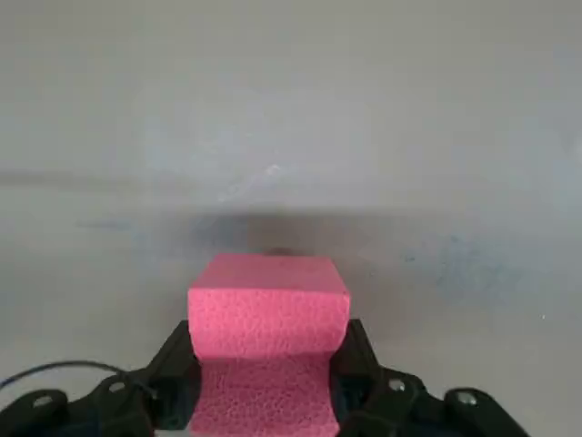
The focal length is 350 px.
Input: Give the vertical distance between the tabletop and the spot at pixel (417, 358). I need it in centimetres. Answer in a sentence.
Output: Its height is 0.0 centimeters.
